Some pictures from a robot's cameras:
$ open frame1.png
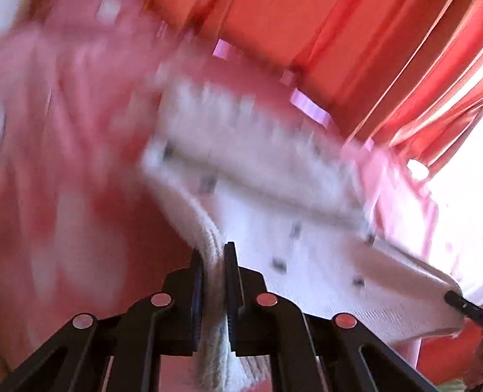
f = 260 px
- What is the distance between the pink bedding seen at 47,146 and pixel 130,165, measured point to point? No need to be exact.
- About 11 centimeters
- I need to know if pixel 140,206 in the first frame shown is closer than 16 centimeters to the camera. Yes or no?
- No
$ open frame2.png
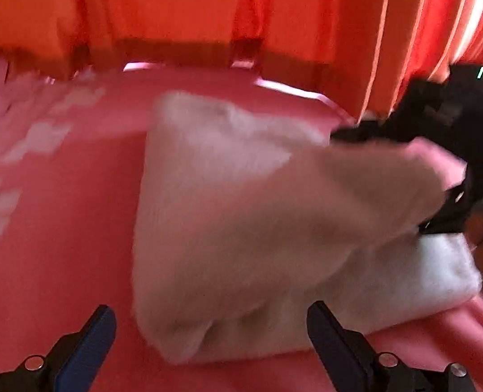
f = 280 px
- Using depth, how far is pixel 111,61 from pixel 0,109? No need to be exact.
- About 24 centimeters
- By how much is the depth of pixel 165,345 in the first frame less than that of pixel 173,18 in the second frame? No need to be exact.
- 38 centimeters
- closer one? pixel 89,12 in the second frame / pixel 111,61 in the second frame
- Pixel 89,12 in the second frame
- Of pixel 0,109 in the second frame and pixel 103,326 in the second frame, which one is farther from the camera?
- Pixel 0,109 in the second frame
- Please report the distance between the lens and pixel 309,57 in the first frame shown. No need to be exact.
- About 68 centimeters
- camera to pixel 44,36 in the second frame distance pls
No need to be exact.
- About 35 centimeters
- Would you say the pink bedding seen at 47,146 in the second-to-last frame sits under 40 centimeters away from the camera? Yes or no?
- Yes
